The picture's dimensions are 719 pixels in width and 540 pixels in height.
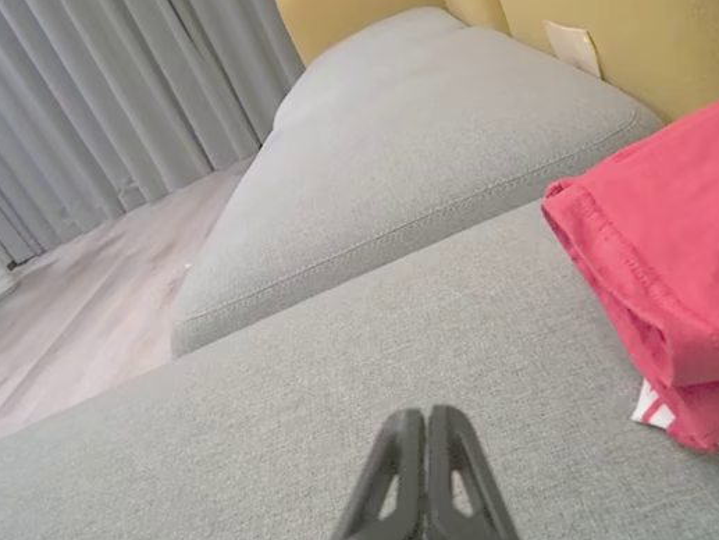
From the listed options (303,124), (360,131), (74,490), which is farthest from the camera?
(303,124)

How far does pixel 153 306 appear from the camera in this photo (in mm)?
2133

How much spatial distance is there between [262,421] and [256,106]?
3.716 meters

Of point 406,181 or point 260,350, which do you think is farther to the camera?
point 406,181

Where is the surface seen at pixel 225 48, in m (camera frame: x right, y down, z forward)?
(-0.676, -1.125, 3.805)

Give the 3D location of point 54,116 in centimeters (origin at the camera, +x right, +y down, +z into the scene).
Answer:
(-160.6, -79.8, 393.0)

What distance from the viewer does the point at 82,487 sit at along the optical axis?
357 millimetres

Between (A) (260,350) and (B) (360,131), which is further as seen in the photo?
(B) (360,131)

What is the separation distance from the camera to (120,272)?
2772mm

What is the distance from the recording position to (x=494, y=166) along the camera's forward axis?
673 millimetres

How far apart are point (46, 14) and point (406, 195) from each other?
3647 mm

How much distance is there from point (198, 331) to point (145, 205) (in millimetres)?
3538

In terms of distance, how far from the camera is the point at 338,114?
1.171m

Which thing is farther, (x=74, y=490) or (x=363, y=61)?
(x=363, y=61)

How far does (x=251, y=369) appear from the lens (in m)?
0.398

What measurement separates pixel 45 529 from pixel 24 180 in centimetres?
412.6

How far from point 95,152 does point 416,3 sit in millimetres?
2077

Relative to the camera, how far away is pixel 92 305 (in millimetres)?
2516

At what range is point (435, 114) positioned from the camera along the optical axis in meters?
0.868

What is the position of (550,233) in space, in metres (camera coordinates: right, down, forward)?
(0.108, -0.021, 0.386)

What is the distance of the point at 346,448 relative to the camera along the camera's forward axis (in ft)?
0.910

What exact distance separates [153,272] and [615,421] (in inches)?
96.45

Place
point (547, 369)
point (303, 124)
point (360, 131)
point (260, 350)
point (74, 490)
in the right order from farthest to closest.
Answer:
point (303, 124) > point (360, 131) > point (260, 350) > point (74, 490) > point (547, 369)
